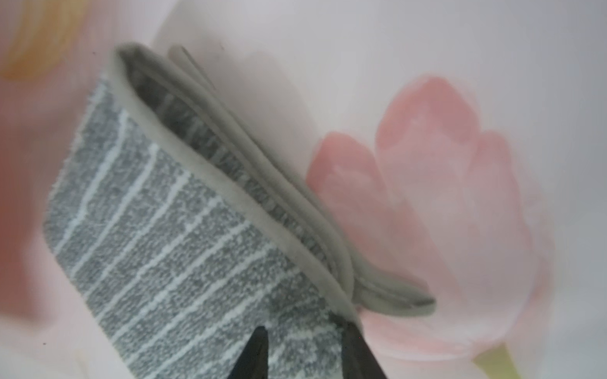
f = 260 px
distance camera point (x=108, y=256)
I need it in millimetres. 117 mm
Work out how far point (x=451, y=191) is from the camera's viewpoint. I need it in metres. 0.096 m
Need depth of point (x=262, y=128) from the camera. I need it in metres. 0.112 m
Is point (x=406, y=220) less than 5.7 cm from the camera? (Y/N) N
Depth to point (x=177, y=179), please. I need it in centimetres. 9.5 cm
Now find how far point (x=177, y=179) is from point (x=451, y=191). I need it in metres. 0.100 m
